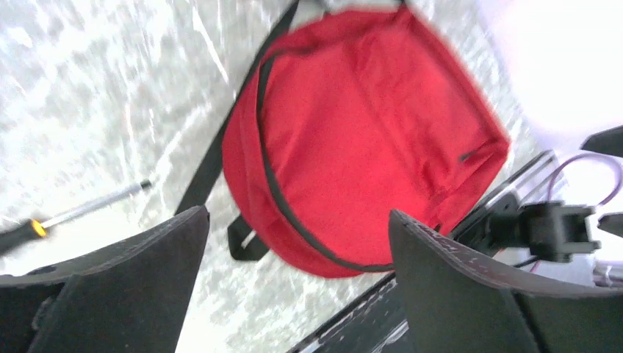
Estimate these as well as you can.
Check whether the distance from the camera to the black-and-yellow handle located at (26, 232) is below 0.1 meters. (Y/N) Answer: N
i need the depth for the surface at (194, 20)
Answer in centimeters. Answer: 40
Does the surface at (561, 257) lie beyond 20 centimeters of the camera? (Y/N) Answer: Y
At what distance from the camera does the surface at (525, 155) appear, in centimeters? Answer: 67
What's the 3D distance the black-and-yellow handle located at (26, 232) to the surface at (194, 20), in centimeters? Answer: 30
